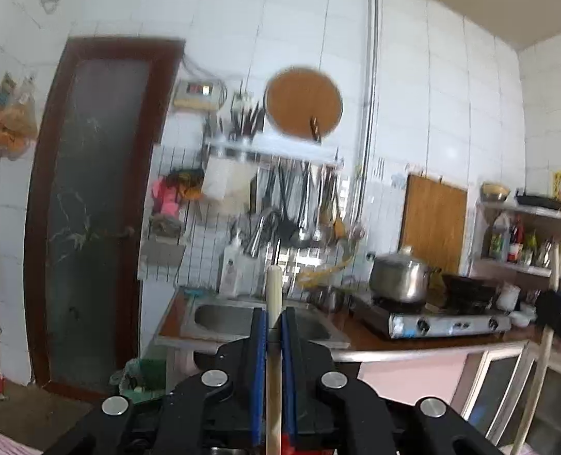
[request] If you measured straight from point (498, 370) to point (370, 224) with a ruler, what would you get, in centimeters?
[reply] 93.5 centimeters
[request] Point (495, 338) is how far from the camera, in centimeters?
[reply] 109.8 centimeters
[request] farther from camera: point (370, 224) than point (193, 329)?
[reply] yes
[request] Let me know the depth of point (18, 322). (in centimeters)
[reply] 119.5 centimeters
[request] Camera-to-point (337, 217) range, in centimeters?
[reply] 139.6 centimeters
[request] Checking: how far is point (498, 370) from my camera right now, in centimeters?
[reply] 105.2 centimeters
